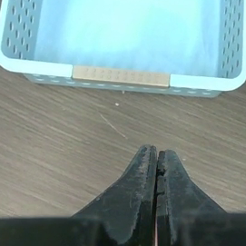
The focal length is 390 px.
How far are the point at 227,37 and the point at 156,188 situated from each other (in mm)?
304

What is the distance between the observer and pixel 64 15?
1.369 feet

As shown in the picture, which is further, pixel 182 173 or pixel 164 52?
pixel 164 52

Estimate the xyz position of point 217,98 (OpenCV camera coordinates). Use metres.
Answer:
(0.098, -0.025, 0.398)

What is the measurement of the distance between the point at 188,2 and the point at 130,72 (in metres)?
0.15

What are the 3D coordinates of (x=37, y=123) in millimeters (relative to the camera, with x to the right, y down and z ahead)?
(-83, 0, 399)

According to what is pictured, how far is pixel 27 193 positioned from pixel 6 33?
0.494 feet

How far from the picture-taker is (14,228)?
0.117 feet

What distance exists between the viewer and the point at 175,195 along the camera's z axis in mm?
97

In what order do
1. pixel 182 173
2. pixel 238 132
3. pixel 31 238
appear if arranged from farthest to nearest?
pixel 238 132 → pixel 182 173 → pixel 31 238

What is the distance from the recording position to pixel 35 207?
383 millimetres

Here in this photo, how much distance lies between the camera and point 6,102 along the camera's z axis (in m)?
0.40

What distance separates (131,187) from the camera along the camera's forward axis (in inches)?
4.14

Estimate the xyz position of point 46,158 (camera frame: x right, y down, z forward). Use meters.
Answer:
(-0.073, 0.034, 0.392)

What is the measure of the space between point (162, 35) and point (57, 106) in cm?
13.2

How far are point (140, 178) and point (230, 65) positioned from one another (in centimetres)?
27.0

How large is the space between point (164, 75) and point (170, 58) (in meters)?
0.09

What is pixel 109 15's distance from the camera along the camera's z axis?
416 millimetres

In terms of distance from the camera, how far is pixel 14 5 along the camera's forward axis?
0.34 m

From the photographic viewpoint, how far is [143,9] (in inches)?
16.42

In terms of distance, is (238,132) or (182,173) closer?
(182,173)

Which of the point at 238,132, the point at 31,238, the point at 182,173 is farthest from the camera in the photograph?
the point at 238,132
